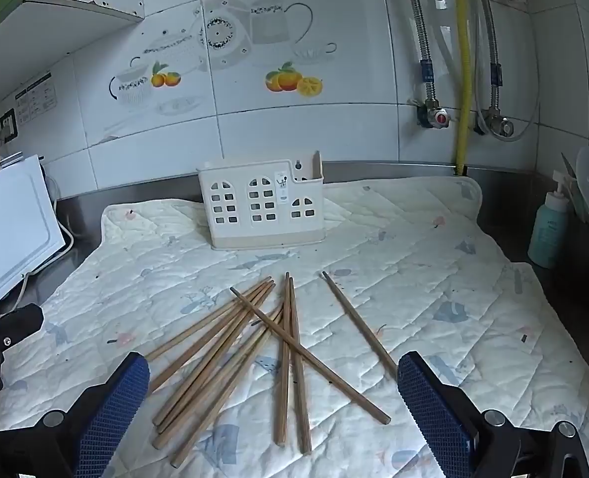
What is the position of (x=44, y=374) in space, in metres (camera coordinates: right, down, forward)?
(-0.297, 0.155, 0.246)

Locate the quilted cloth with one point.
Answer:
(445, 279)

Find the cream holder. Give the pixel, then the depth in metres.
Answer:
(266, 207), 0.475 metres

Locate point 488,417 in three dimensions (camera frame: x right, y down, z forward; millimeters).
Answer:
(55, 47, 61)

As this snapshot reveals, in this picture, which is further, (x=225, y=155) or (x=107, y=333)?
(x=225, y=155)

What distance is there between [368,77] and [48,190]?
0.81m

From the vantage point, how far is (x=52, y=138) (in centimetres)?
55.7

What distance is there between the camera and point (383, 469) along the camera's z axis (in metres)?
0.17

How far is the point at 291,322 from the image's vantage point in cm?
32.3

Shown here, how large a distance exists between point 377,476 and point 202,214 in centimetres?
51.9

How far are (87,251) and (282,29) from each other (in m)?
0.63

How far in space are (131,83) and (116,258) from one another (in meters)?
0.36

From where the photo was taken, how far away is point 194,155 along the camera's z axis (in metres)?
0.57

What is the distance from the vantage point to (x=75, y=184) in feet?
2.01

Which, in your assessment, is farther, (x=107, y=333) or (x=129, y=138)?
(x=129, y=138)

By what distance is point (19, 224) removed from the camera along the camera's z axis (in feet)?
1.49

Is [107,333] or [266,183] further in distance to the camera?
[266,183]

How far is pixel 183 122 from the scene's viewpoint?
0.54 meters

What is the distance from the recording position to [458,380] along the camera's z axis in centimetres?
22.9

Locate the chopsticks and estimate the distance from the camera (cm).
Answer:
[229,386], 24.6 cm
